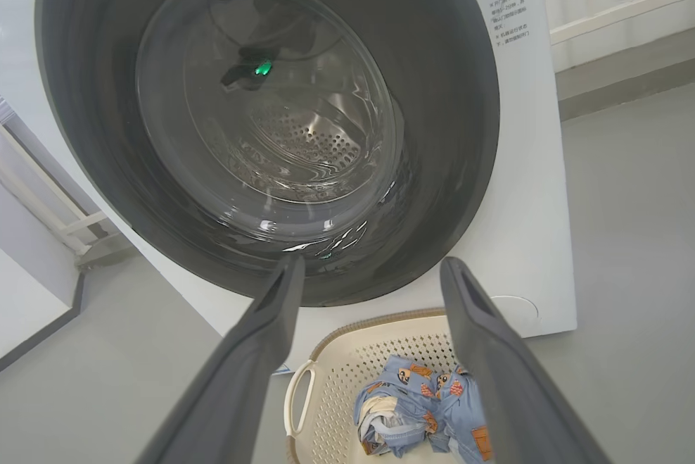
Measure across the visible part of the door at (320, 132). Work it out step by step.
Physical size ≈ 45.3 cm
Opposite edges: (62, 132), (499, 132)
Size in pixels = 499 − 62 = 437 px
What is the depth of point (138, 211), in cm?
44.7
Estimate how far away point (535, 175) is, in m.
0.383
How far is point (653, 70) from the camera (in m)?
0.968
